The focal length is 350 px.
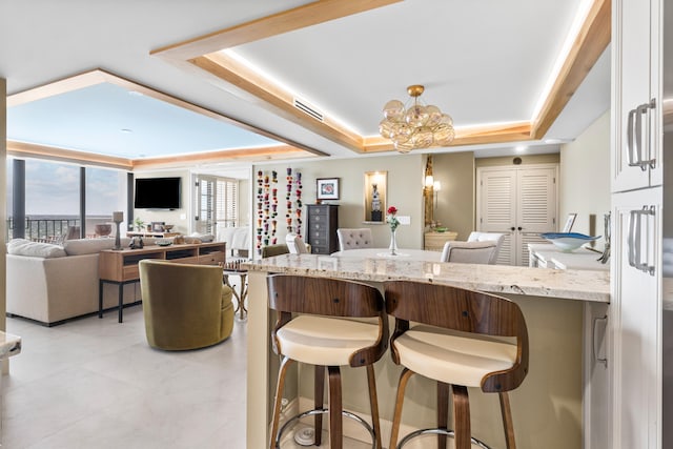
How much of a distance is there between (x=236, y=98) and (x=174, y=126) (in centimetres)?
226

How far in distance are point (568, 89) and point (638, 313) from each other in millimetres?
2591

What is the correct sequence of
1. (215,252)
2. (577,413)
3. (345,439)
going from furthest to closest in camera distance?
(215,252) > (345,439) > (577,413)

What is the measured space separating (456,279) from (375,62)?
223 cm

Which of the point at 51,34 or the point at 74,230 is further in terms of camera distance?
the point at 74,230

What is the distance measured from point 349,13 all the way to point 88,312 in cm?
402

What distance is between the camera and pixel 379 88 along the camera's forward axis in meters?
3.49

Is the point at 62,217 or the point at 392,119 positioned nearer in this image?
the point at 392,119

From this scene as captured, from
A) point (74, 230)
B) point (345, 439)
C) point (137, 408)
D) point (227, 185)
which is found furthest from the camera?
point (227, 185)

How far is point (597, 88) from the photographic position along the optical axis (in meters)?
2.85

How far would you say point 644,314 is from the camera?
2.95 feet

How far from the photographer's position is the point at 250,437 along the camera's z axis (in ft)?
5.49

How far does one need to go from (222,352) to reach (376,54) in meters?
2.76

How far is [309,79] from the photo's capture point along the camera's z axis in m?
3.29

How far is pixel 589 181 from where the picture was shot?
4.02 m

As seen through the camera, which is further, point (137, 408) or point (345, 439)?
point (137, 408)

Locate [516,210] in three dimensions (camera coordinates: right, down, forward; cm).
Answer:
(346, -26, 668)

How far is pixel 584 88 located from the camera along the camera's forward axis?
9.36 feet

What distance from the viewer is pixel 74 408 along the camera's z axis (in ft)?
6.81

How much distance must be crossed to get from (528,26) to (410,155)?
365cm

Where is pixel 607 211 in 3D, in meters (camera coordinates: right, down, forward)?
(2.65, -0.12, 3.41)

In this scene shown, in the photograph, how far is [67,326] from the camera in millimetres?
3527

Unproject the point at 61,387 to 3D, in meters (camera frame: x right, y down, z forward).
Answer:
(-1.83, 1.08, 2.31)
